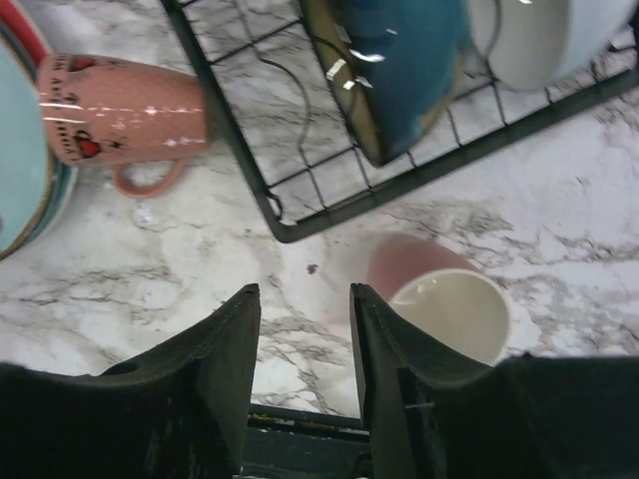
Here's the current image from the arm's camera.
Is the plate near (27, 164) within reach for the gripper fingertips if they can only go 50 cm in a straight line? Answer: Yes.
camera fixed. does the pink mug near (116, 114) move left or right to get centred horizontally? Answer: Right.
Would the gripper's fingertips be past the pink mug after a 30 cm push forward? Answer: Yes.
